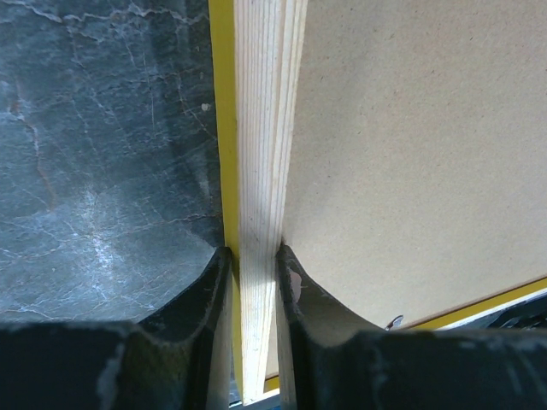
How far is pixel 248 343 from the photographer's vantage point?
19.6 cm

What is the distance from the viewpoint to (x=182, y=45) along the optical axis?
3.48 inches

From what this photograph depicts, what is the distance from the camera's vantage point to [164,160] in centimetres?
11.1

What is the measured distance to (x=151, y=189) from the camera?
117 millimetres

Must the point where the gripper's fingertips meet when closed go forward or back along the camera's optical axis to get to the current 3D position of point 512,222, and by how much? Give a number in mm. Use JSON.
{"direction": "forward", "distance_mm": 70}

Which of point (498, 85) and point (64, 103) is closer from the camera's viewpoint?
point (64, 103)

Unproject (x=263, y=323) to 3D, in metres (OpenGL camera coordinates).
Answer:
(-0.005, -0.060, -0.187)

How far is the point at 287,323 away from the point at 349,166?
0.068 metres

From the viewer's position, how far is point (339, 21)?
0.093m

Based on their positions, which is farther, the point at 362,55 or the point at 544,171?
the point at 544,171

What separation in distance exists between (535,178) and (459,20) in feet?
0.405

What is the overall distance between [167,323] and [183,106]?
5.8 centimetres

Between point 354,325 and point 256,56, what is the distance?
0.215 feet

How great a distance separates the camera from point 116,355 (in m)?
0.033

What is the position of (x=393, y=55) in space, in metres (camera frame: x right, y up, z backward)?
(0.034, 0.043, -0.106)

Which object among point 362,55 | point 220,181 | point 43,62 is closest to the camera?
point 43,62

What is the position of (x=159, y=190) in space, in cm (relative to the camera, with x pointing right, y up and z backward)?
(-3.7, 0.5, -11.8)

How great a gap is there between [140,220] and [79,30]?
64 mm

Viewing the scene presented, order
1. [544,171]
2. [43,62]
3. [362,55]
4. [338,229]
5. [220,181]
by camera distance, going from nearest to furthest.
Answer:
[43,62] < [362,55] < [220,181] < [338,229] < [544,171]

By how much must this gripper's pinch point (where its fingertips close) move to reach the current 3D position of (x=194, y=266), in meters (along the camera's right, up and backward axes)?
(-0.026, -0.007, -0.005)

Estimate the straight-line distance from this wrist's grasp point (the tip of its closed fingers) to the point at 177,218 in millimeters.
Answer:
36

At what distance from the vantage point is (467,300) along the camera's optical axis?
29.3 cm

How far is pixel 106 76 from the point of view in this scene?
87 mm

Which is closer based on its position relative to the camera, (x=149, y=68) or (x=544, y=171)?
(x=149, y=68)

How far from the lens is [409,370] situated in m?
0.032

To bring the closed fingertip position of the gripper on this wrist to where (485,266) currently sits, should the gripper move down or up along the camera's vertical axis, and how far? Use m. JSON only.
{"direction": "down", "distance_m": 0.023}
